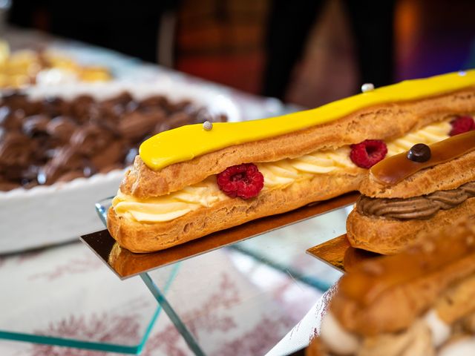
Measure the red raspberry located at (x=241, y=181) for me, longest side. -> About 1.8 centimeters.
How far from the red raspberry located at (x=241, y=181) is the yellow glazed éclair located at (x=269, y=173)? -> About 1.7 centimeters.
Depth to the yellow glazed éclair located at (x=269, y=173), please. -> About 37.1 centimeters.
